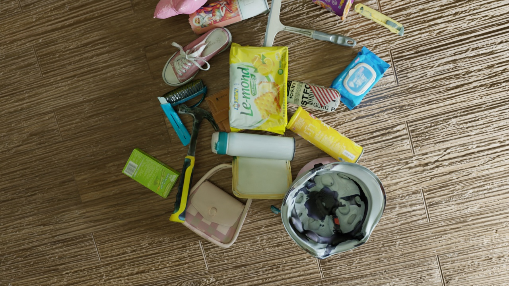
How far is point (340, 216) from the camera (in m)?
0.876
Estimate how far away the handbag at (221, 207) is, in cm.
106.3
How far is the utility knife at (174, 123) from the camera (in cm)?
103.9
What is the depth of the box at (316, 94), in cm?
99.0
